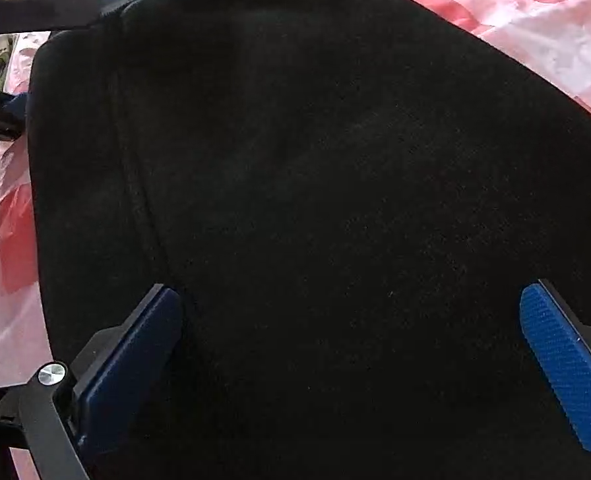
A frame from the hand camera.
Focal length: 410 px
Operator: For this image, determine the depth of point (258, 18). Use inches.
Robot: I'd estimate 6.6 inches.
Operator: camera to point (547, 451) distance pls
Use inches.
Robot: The camera is 3.5 inches from point (547, 451).
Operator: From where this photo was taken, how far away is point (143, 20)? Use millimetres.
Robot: I'd estimate 169 millimetres.
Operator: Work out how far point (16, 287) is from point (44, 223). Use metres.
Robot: It's about 0.039 metres.
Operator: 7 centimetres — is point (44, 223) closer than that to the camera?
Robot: no
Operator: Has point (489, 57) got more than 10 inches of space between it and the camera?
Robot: no
